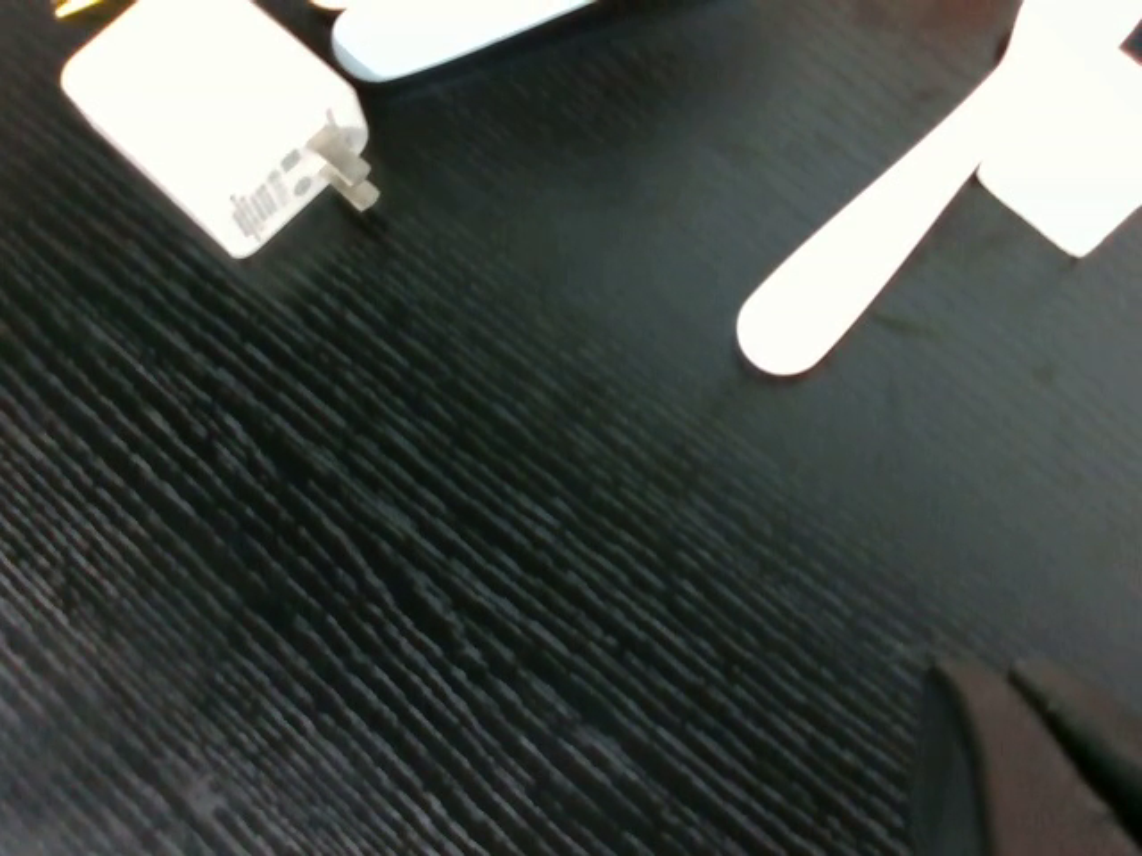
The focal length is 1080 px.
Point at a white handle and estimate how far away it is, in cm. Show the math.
Pixel: (791, 321)
Edges: (856, 198), (910, 252)
Size in the image = sqrt((910 - 856)**2 + (252 - 198)**2) = 76 px
Real size ~ 1.9 cm
Distance from the camera = focal length * real size / size in the image = 1080 * 1.9 / 76 = 27.0 cm
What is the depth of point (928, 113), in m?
0.286
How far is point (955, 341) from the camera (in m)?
0.270
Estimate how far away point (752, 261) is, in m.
0.274
